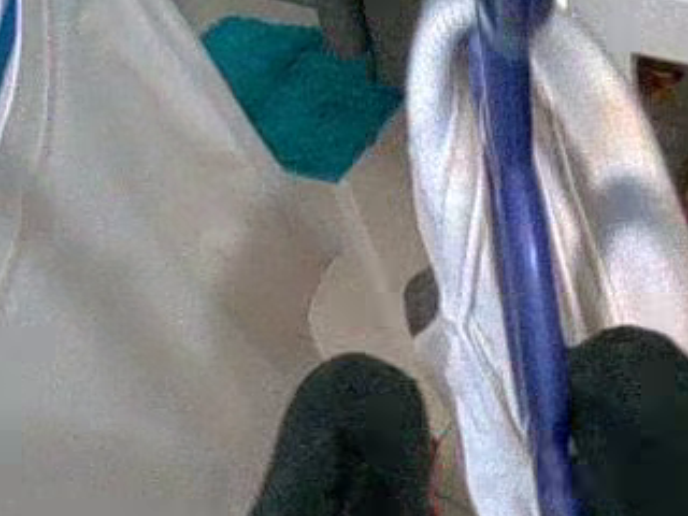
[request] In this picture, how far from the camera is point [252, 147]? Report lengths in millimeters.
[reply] 404 mm
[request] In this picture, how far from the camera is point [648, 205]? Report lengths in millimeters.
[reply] 109 mm
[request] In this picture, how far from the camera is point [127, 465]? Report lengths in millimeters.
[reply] 316 mm
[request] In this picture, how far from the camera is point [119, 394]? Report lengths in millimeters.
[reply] 316 mm
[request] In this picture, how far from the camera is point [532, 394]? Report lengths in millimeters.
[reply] 97 mm
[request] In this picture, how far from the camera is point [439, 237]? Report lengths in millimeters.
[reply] 128 mm
